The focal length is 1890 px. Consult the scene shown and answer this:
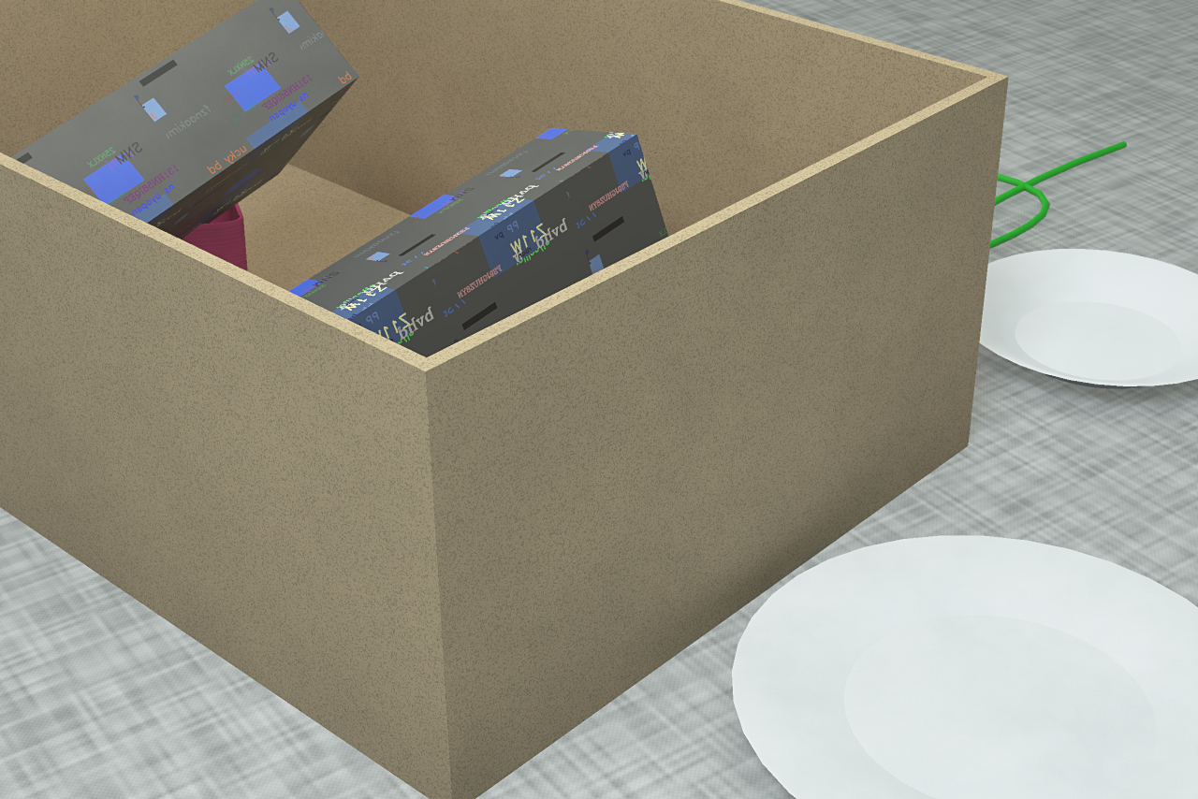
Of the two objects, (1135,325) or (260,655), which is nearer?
(260,655)

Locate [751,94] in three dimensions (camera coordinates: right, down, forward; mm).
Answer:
(86, -171, 1066)

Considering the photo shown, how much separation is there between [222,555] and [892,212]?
0.356 metres

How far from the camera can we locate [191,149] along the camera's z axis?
3.199 feet

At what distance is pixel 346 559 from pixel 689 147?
1.374 ft

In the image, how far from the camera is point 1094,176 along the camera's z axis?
1381mm

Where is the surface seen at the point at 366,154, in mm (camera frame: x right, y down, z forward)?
(-164, -172, 1333)

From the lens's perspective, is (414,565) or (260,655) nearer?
(414,565)

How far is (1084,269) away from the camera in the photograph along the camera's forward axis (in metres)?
1.219

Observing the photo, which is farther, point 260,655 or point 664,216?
point 664,216

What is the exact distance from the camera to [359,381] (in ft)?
2.407

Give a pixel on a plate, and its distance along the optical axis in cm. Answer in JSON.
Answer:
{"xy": [1093, 317], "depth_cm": 118.7}

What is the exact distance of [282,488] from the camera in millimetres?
806

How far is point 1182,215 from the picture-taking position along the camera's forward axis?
132.3 centimetres

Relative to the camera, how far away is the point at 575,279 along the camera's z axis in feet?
3.185

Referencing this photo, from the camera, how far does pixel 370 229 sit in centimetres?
130.5

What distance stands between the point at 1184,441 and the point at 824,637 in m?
0.293

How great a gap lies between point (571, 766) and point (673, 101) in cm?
43.5
